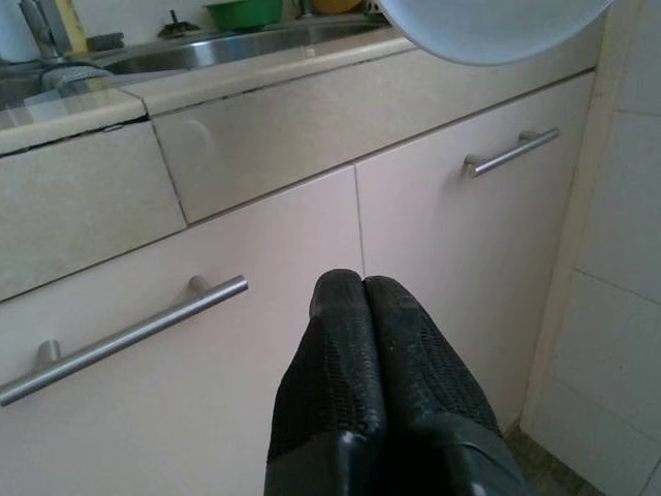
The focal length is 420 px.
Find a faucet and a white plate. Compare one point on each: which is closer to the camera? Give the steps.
Faucet: at (54, 49), depth: about 55.8 cm
White plate: at (467, 31), depth: about 20.5 cm
Compare the depths: 20.5 < 55.8
Closer to the camera: white plate
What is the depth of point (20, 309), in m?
0.240
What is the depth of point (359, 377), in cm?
6.1
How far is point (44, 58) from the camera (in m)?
0.574
